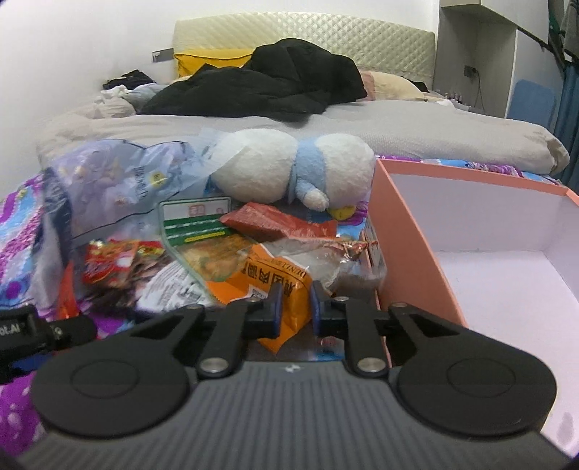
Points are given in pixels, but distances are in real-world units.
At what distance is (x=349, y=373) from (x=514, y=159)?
0.78 metres

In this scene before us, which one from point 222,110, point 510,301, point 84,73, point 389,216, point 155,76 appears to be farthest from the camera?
point 155,76

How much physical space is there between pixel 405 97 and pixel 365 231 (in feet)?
2.97

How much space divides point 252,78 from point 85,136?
1.565 feet

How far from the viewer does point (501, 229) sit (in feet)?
0.93

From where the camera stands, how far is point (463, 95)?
1.63 meters

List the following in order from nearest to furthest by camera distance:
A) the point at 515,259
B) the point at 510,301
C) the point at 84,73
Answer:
the point at 510,301 → the point at 515,259 → the point at 84,73

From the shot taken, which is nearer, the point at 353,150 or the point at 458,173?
the point at 458,173

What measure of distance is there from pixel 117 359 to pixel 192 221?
267 millimetres

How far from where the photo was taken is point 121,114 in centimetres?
69.4

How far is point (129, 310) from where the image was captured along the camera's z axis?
0.20 metres

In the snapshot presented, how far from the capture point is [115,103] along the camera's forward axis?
69.3 centimetres

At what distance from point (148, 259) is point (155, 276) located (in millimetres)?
29

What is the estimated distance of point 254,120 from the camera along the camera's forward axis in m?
0.59

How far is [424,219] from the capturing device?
284mm

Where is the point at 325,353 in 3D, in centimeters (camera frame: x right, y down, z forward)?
(2.6, 10.3, 19.8)

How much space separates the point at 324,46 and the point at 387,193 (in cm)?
168.7

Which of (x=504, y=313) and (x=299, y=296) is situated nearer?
(x=299, y=296)

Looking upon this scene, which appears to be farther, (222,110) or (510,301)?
(222,110)

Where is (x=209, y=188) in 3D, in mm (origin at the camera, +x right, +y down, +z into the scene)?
(-103, -45, 322)

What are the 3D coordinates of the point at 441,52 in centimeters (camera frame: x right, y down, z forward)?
(109.2, -126.6, 146.2)

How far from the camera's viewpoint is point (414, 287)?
14.8 cm

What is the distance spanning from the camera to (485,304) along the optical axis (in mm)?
237
